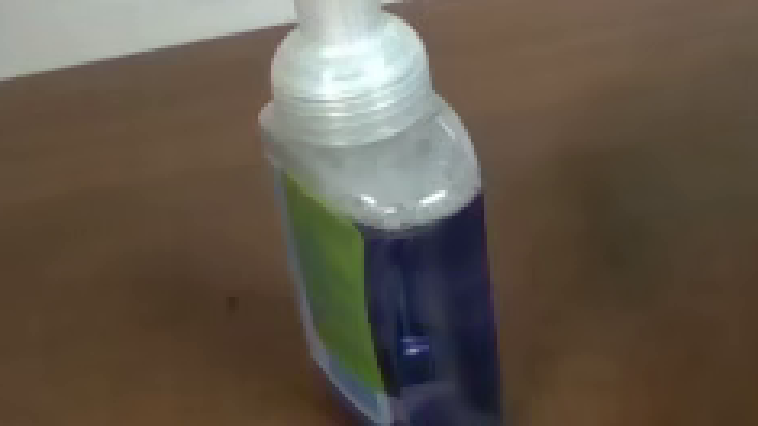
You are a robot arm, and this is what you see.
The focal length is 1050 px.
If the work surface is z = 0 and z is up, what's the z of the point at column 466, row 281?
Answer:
Its height is 7.1 centimetres.
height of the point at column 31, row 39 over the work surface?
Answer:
Its height is 2.2 centimetres.
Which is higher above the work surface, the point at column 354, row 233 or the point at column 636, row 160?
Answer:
It's the point at column 354, row 233.
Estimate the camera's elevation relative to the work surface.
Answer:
The camera is at 24.7 centimetres.
